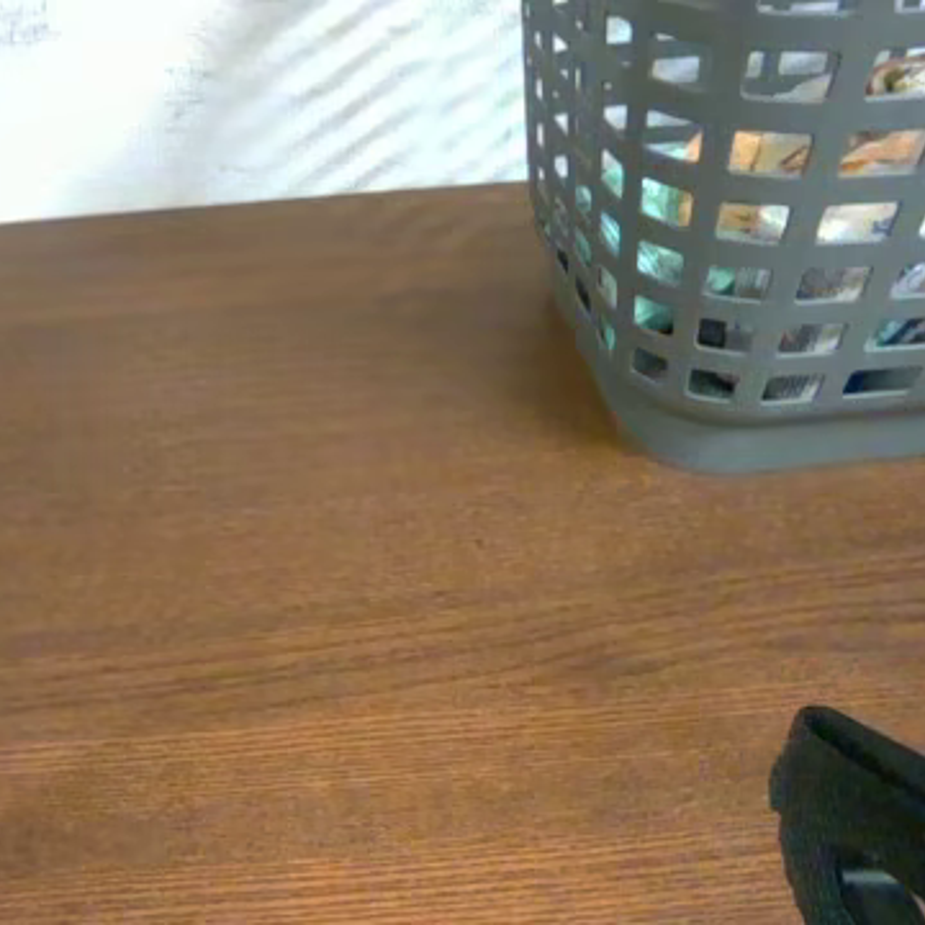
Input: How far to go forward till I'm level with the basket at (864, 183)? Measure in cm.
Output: 18.9 cm
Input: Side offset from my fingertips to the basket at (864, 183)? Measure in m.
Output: Right 0.147 m
